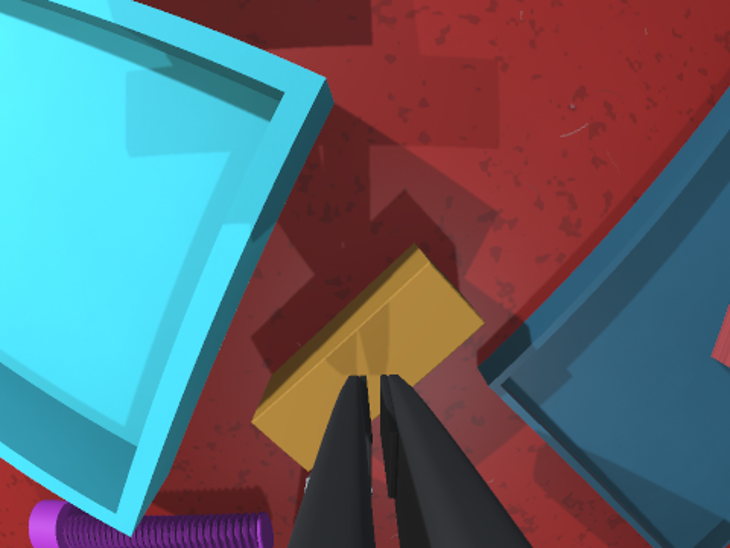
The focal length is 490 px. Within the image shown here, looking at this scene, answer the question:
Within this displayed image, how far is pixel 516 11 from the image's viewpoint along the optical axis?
154 mm

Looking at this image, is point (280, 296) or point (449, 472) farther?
point (280, 296)

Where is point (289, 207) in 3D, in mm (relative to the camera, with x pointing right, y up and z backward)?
(-26, 23, -167)

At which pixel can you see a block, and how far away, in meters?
(370, 343), 0.137 meters

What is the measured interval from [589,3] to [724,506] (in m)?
0.260

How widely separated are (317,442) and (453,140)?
0.110 m

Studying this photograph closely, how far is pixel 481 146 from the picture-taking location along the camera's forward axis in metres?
0.164

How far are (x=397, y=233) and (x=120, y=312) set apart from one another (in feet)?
0.357

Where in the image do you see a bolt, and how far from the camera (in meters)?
(151, 532), 0.172 meters

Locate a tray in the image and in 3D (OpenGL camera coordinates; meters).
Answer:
(671, 312), at (0.126, -0.016, -0.174)

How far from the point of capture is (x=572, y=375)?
0.178m

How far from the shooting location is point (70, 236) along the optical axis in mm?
165

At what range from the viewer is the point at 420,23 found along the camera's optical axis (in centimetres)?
15.5

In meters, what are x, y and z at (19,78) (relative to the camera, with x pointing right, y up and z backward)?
(-0.139, 0.079, -0.151)

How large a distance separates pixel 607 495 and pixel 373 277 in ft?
0.446

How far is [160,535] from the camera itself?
0.172m

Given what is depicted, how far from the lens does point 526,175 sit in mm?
166

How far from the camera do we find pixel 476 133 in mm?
163

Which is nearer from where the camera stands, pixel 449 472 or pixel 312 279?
pixel 449 472
